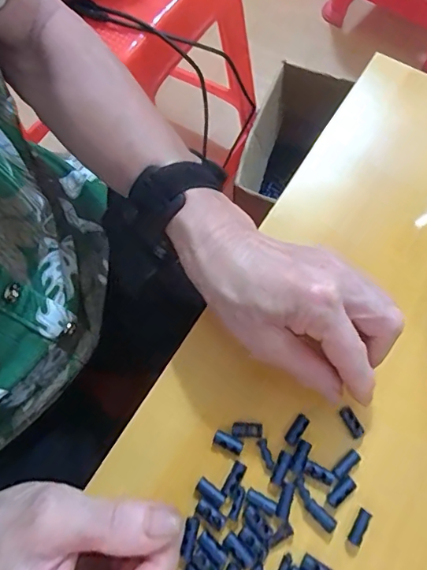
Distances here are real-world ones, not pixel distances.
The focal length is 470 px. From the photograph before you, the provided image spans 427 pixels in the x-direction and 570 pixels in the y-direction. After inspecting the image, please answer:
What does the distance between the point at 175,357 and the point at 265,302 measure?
3.64 inches

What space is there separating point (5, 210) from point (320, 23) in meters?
1.023

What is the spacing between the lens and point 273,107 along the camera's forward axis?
0.793 m

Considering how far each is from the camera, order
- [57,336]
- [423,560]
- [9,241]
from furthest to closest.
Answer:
1. [57,336]
2. [9,241]
3. [423,560]

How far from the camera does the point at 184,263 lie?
285mm

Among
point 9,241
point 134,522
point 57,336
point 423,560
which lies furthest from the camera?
point 57,336

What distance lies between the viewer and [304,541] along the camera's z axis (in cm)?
28.8

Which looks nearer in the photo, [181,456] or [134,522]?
[134,522]

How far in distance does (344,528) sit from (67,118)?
0.301 meters

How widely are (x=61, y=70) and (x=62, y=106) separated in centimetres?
2.3

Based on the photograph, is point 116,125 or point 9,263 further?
point 9,263

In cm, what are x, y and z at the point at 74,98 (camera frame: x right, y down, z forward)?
(-8.9, -12.0, 29.6)

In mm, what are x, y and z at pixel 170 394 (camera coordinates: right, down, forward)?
(-26, 66, 315)

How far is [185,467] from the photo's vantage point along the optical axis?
11.91 inches

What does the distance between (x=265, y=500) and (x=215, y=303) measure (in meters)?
0.117

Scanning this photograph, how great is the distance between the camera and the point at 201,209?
28.5 cm

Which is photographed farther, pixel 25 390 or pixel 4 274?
pixel 25 390

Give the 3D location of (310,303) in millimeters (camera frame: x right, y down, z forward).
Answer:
(50, 9, 243)

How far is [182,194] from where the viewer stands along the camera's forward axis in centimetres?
28.1

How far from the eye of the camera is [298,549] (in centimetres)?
28.7

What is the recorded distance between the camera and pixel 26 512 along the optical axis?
0.241 m

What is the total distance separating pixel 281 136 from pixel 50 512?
721 mm

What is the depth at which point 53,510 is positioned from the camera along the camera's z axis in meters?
0.241
